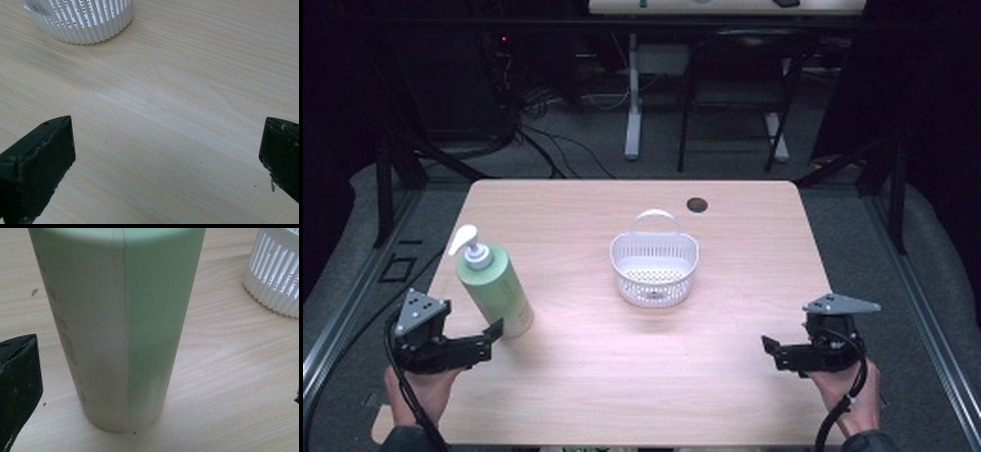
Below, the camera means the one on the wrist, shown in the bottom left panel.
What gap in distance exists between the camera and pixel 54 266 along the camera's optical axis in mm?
103

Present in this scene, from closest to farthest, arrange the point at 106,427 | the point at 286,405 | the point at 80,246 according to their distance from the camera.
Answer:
the point at 80,246 → the point at 106,427 → the point at 286,405

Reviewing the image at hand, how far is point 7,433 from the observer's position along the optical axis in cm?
7.3

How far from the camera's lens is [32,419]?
9.08 inches

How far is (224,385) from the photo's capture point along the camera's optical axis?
0.26m

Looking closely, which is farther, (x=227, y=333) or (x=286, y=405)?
(x=227, y=333)

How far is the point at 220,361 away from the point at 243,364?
24 millimetres

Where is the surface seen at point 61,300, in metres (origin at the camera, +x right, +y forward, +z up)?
(-0.039, 0.117, 0.018)

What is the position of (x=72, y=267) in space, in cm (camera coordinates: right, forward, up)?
(-2.9, 9.8, 2.7)

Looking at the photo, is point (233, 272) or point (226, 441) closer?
point (226, 441)

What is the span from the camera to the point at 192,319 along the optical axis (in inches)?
12.48

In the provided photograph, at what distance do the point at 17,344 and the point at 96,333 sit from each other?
4.6cm

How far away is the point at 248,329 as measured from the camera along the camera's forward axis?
1.024 ft

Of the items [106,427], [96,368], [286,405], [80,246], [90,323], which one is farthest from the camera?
[286,405]

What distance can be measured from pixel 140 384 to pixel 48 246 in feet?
0.32

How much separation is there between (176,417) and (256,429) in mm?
72

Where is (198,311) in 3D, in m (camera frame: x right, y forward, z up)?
(0.060, 0.327, 0.036)

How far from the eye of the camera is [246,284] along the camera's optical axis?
348mm

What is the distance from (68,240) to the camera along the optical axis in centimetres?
9.0

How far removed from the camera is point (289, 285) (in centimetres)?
29.7

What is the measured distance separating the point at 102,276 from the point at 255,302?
0.29 meters

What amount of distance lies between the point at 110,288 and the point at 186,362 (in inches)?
7.38

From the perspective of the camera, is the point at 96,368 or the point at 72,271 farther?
the point at 96,368
